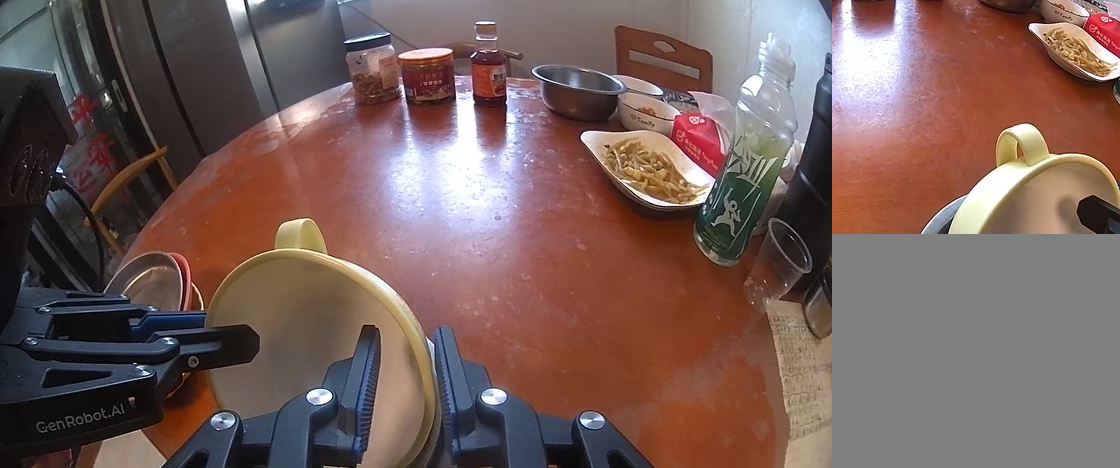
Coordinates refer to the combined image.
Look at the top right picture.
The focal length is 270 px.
The distance from the camera to the loop handle located at (1036, 144) is 0.115 m.
The actual distance between the round wooden table located at (882, 88) and the spot at pixel (1107, 22) is close to 0.436 m.
Given the round wooden table located at (882, 88) and the spot at pixel (1001, 172), the farther one from the lens is the round wooden table located at (882, 88).
